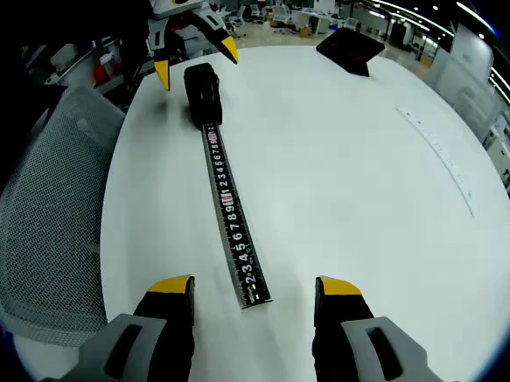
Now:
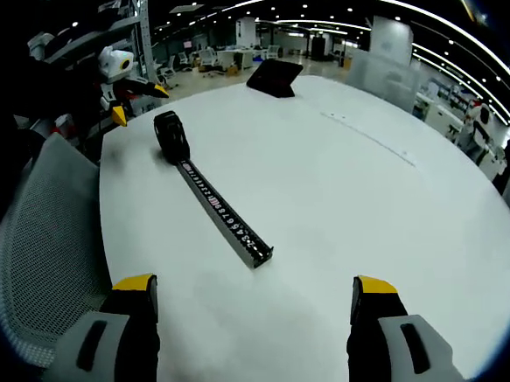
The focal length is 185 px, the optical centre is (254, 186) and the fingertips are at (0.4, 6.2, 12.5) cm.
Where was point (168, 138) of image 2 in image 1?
[196, 96]
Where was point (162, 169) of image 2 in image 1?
[185, 130]
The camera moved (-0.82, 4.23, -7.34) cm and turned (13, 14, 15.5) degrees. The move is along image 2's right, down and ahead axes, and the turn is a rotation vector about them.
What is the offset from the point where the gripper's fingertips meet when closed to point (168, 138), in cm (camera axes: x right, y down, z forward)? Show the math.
Same point in image 1: (196, 96)
Lens distortion: noticeable, but triangulation still works here
Corrected for the turn = (196, 96) rotated by (-13, -14, -15.5) degrees = (130, 161)
Parallax in x = 130 - 168 = -38 px
Pixels from centre = 130 - 254 = -124 px
Depth = (focal length * move right - pixels from centre * move ahead) / parallax = (185 * (-0.82) - (-124) * (-7.34)) / (-38) = (-151.7 - 910.16) / (-38) = -1061.86 / (-38) = 27.9 cm
Right of the camera ~ -14.4 cm
Down from the camera ~ -8.1 cm
Offset = (right, down, depth) - fingertips = (-14.4, -8.1, 27.9) - (0.4, 6.2, 12.5) = (-14.8, -14.3, 15.4) cm
If I closed now, would that point be between the fingertips? no
